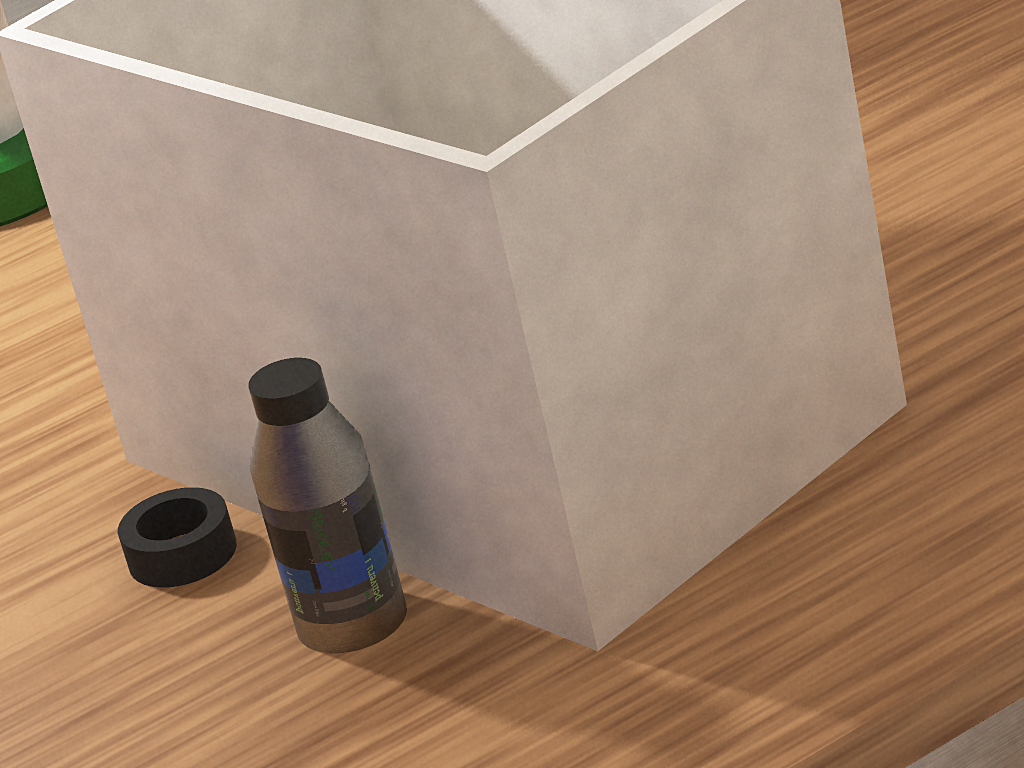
(1) What does the bottle measure lengthwise, in meters?
Solution: 0.13
(2) For a two-finger grasp, how wide is the bottle, in meters?
Solution: 0.05
(3) how far the bottle at (322, 512) from the roll of tape at (185, 551)
Measure in meters.
Solution: 0.12
(4) Would you mind estimating how wide the roll of tape at (185, 551) is, in meters?
Solution: 0.05
(5) Work out how far the roll of tape at (185, 551) is from the camera's viewpoint. Measure in meters.
Solution: 1.44
